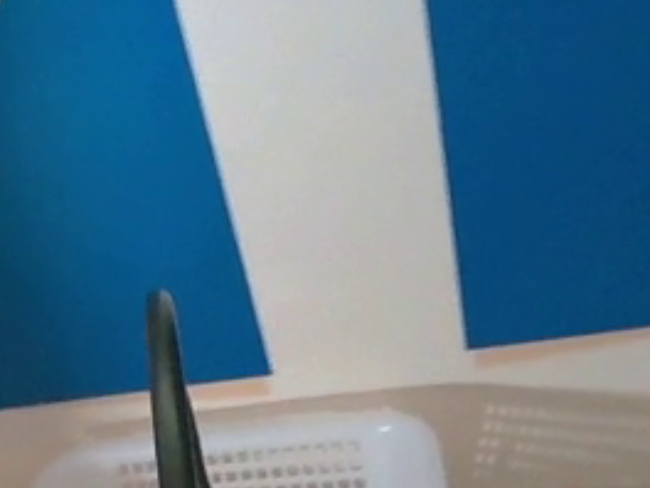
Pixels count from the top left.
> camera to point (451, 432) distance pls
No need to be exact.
approximately 0.67 m
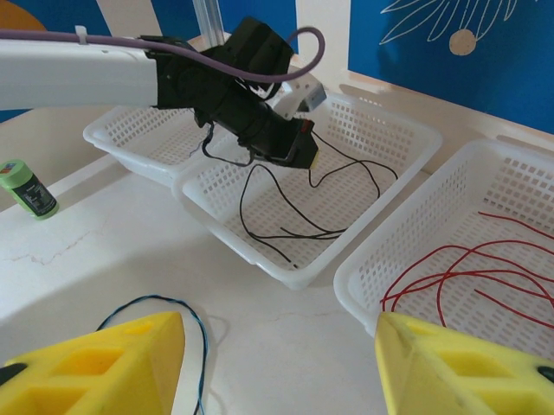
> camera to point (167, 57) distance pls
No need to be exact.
approximately 0.33 m
